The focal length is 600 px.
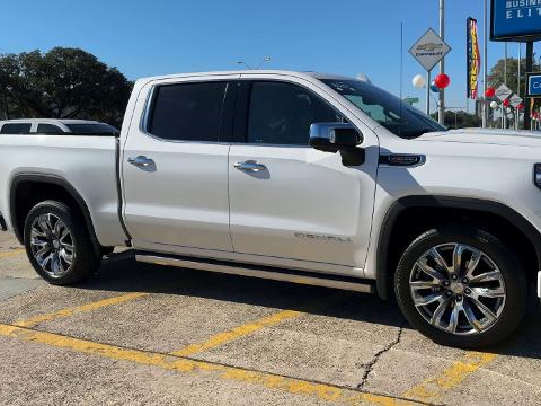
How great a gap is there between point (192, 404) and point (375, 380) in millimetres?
1082

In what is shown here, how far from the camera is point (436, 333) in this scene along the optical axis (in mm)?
3999

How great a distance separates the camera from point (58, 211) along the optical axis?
18.7 ft

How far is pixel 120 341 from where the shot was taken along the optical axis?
4.38 metres

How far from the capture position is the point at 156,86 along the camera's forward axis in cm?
534

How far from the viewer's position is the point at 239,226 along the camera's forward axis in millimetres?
4657

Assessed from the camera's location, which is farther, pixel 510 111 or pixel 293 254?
pixel 510 111

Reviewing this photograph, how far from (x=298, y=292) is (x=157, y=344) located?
5.23 ft

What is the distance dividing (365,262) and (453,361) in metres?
0.88

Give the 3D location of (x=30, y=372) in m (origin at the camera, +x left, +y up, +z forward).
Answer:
(1.52, -1.08, 3.90)

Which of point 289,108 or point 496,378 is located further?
point 289,108

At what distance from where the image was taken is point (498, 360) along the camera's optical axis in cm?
379

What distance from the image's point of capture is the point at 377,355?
393cm

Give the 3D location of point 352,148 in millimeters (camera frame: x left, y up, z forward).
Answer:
(-556, 371, 4056)

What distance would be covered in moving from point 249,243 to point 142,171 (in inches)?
45.6

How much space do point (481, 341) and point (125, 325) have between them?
2.65 m

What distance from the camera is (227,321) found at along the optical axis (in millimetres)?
4720

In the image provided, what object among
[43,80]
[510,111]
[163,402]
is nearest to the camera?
[163,402]

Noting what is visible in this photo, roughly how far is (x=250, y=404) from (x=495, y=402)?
1347mm

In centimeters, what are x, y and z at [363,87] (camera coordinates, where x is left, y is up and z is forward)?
(-78, 96, 498)

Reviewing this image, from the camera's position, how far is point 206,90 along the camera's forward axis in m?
5.02

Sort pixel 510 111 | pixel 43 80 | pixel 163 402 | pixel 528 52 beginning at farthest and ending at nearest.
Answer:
pixel 43 80
pixel 510 111
pixel 528 52
pixel 163 402

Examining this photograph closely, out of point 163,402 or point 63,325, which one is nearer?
point 163,402
